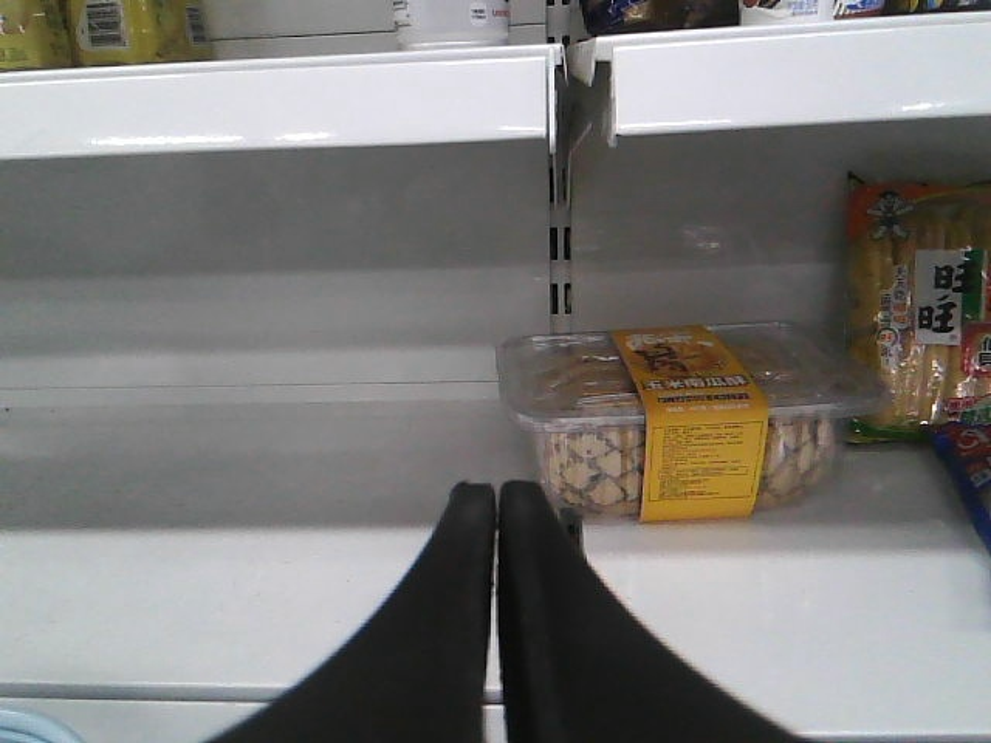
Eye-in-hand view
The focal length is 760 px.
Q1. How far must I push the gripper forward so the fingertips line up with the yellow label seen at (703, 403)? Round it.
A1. 13in

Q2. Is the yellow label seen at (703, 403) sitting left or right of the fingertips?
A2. right

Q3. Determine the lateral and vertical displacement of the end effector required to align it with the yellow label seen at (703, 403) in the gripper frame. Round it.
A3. 5in to the right and 5in down

